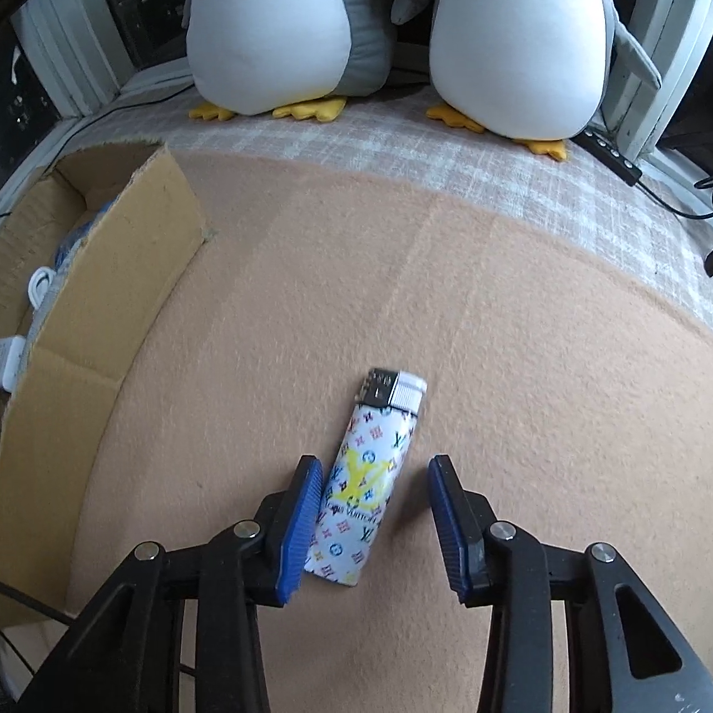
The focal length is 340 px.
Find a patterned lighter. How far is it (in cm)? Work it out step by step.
Position in the image: (376, 440)
Opposite edges: (334, 464), (393, 485)
Span in pixels = sqrt((393 - 334)^2 + (485 - 464)^2) = 63 px
Actual span: about 2.2 cm
Distance from the camera = focal length * actual span / span in pixels = 340 * 2.2 / 63 = 11.9 cm
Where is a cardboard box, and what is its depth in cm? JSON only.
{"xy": [142, 244], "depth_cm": 11.7}
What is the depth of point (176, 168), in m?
0.115
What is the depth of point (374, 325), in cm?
14.5
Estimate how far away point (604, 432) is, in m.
0.128
